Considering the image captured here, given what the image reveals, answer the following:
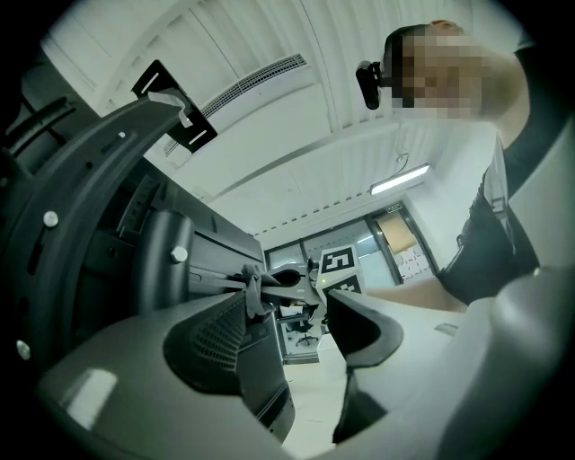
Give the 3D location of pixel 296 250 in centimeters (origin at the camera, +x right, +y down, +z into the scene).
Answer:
(24.8, 57.0, 329.8)

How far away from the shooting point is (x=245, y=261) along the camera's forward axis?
0.419 m

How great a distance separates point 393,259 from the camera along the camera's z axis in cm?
233.9

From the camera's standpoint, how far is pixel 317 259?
0.238 metres

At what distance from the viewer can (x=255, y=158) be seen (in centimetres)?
121.1

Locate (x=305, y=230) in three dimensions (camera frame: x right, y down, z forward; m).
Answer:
(0.437, 0.076, 3.076)

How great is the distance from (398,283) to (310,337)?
2.282 meters

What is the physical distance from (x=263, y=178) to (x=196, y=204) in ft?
4.525

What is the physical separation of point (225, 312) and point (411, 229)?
3.579 m

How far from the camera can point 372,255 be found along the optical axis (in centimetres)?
257.8

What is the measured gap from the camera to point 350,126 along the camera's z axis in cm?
132.9

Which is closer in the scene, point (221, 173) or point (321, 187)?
point (221, 173)

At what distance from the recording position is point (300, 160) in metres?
1.463

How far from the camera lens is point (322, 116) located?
37.39 inches

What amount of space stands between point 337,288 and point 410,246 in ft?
10.864

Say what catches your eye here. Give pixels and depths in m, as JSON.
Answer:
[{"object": "cloth", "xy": [254, 290], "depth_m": 0.219}]

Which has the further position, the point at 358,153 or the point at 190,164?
the point at 358,153

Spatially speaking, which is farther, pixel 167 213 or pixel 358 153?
pixel 358 153
